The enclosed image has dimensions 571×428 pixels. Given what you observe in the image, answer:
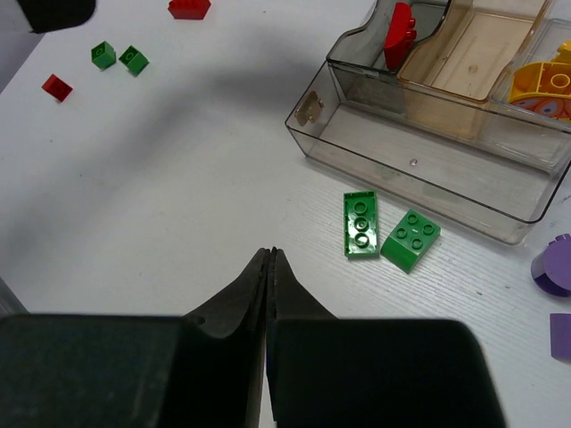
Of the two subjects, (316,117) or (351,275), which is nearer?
(351,275)

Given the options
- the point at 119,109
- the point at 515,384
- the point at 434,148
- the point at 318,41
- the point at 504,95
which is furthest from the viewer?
the point at 119,109

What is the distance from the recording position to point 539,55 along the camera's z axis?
1.104 feet

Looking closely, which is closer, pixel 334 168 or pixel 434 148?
pixel 434 148

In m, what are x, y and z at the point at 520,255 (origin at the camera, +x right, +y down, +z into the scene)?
(0.197, 0.031, 0.291)

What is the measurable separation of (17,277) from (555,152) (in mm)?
663

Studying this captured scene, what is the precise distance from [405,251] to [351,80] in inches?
7.09

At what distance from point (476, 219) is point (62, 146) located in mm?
608

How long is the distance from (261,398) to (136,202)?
45.1 cm

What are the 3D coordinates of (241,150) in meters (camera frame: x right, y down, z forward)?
(-0.055, -0.085, 0.432)

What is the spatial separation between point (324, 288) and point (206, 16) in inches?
18.43

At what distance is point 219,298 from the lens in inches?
3.66

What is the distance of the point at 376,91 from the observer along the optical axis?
1.136ft

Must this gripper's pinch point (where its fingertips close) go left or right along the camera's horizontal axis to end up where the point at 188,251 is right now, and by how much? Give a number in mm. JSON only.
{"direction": "left", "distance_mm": 108}

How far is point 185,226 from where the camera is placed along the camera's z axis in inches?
16.67

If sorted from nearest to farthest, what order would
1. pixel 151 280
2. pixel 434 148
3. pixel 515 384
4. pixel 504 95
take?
pixel 515 384 < pixel 504 95 < pixel 434 148 < pixel 151 280

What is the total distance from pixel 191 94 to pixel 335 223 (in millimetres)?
295

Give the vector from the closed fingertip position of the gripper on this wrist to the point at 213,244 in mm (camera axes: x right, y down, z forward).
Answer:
(-76, 13, 251)

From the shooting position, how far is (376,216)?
0.333 meters

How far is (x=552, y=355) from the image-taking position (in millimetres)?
260

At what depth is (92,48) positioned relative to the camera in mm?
635

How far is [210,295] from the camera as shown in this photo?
1.248ft

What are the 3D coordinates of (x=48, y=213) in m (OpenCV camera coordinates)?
(-0.360, -0.008, 0.524)

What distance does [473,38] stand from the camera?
0.370m

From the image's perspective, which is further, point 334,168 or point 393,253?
point 334,168

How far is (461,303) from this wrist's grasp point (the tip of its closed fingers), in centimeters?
21.9

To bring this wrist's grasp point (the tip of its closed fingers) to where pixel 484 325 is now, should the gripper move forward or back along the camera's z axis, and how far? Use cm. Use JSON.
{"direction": "forward", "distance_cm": 13.3}
